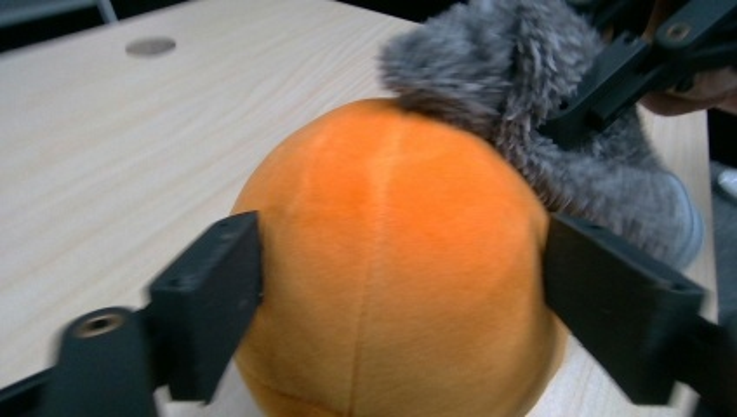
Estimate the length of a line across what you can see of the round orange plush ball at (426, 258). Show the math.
True span ≈ 6.5 cm
Edges: (263, 258), (539, 258)
Apparent span = 539 - 263 = 276 px
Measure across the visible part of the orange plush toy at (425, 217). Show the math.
True span ≈ 8.8 cm
Edges: (330, 113), (557, 362)
Apparent span = √((557 - 330)² + (362 - 113)²) = 337 px
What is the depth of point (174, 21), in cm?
44.9
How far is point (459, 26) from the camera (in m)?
0.108
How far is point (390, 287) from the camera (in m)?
0.078
